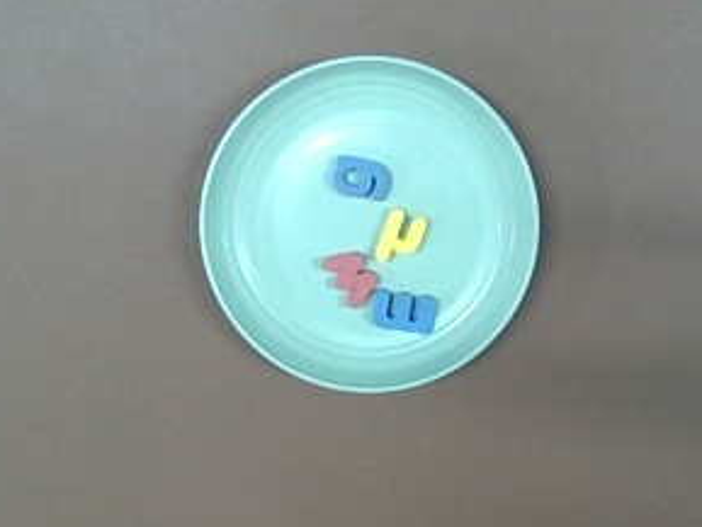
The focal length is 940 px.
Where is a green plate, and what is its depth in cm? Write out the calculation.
Position in the image: (431, 154)
Edges: (200, 224), (538, 224)
Size in pixels = 538 - 200 = 338 px
Real size ~ 19.9 cm
Depth = focal length * real size / size in pixels = 940 * 19.9 / 338 = 55.3 cm
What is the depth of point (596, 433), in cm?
60.3
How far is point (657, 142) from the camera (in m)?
0.566
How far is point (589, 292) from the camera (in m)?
0.584
